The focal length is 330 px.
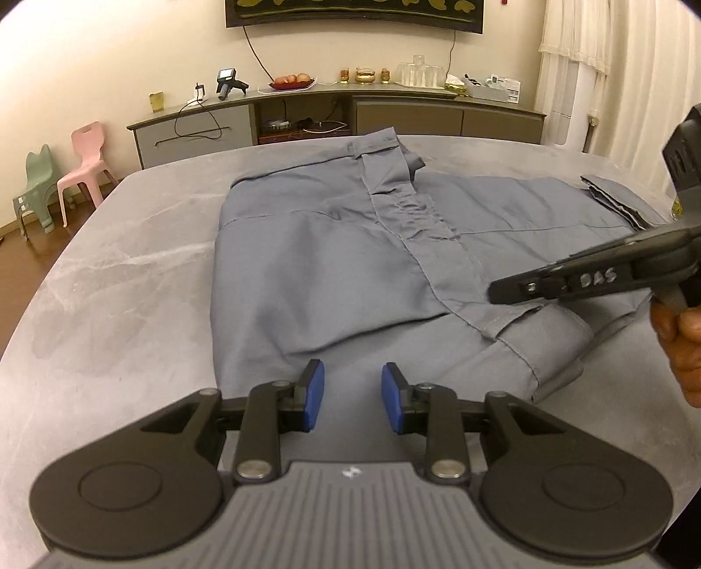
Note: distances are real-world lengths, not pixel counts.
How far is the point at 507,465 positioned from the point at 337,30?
185.2 centimetres

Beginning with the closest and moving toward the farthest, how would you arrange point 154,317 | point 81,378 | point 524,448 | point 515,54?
point 524,448, point 81,378, point 154,317, point 515,54

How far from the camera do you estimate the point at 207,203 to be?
340 millimetres

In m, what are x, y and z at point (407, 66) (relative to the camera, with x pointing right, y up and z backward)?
(0.283, 1.203, -1.391)

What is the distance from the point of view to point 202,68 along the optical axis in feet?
4.057

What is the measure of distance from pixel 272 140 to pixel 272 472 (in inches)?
60.82

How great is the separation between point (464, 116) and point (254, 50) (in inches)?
43.95

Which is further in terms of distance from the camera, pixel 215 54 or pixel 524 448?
pixel 215 54

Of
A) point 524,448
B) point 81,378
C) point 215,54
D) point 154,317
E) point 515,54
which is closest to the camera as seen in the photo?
point 524,448

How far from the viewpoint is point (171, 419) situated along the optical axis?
3.09 inches

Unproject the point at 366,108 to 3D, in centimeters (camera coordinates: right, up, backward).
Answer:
(6.1, 85.8, -132.5)

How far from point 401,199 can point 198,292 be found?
0.583 feet

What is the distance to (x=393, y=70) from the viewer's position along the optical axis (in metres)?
1.477

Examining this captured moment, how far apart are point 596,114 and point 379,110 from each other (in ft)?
4.345

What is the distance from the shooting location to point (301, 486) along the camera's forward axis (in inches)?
2.37

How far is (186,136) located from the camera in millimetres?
1203

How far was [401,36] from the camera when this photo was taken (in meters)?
1.338

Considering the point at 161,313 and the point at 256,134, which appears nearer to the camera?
the point at 161,313

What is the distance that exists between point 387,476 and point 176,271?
9.65 inches

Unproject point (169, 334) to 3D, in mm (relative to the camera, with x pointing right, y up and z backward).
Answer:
(-121, -25, -193)

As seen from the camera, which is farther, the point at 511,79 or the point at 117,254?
the point at 511,79

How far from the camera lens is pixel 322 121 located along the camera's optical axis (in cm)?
152.0

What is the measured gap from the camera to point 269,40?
1235mm
